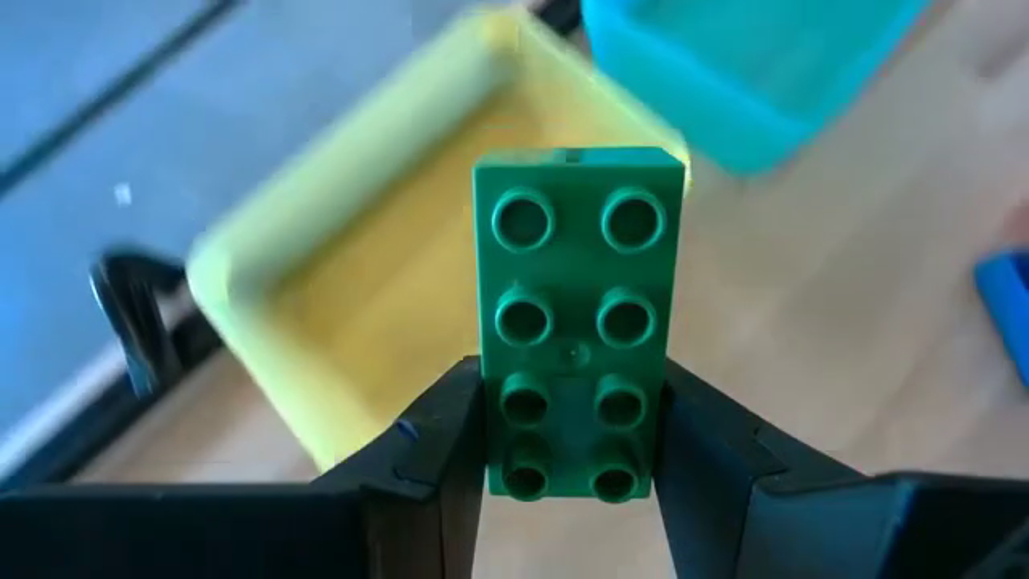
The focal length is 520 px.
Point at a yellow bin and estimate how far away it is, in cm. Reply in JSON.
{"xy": [333, 266], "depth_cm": 27.5}
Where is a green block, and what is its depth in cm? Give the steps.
Location: (576, 206)
Opposite edges: (479, 324), (668, 324)
Size in pixels = 668 − 479 = 189 px
Real size ≈ 3.0 cm
Depth = focal length × real size / size in pixels = 520 × 3.0 / 189 = 8.3 cm
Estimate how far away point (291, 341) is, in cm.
26.2
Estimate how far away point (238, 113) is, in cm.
124.0
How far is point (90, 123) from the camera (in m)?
1.28
